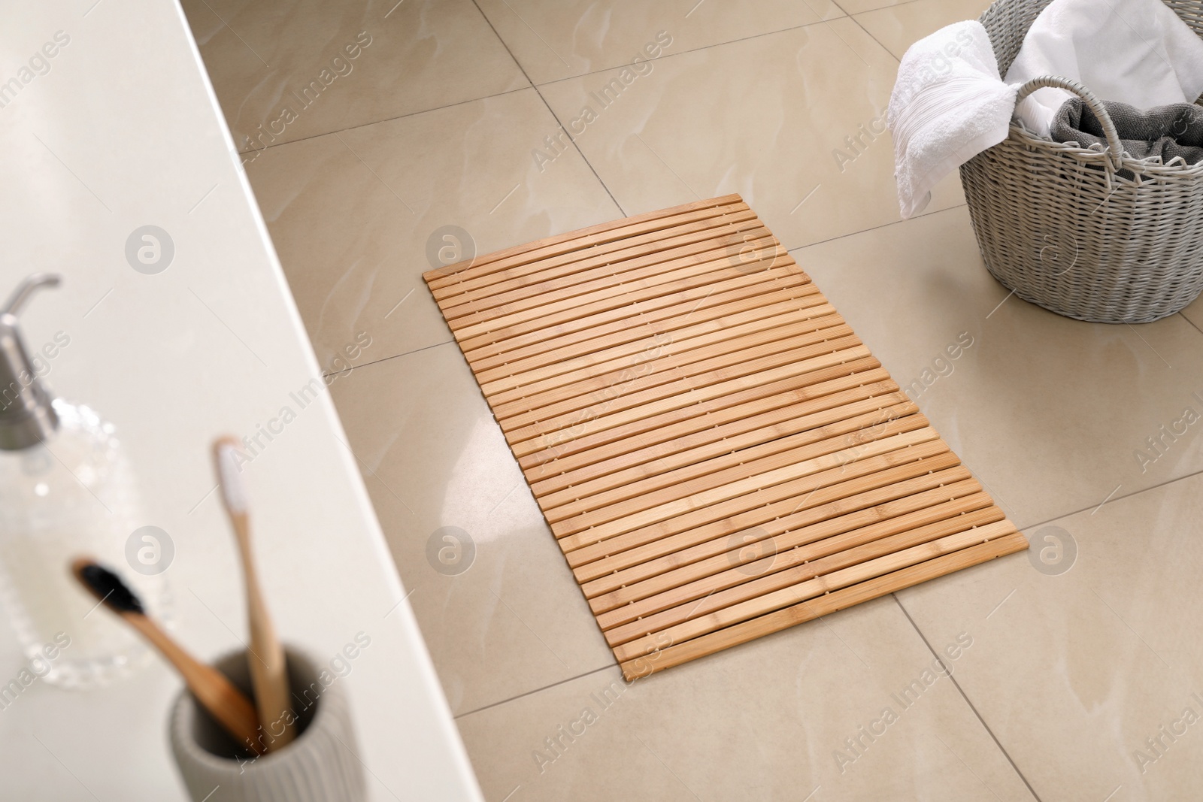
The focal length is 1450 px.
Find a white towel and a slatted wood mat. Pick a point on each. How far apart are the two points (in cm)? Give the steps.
White towel: pixel (944, 110), depth ≈ 142.6 cm
Slatted wood mat: pixel (709, 431), depth ≈ 146.8 cm
Gap across the image ≈ 39.1 cm
Depth gap = 146.8 - 142.6 = 4.2 cm
Distance = √(gap across the image² + depth gap²) = √(39.1² + 4.2²) = 39.3 cm
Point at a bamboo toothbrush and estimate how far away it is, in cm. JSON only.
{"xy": [256, 609], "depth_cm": 71.0}
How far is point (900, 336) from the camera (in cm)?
156.5
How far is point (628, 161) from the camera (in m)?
1.776
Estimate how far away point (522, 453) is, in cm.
144.7
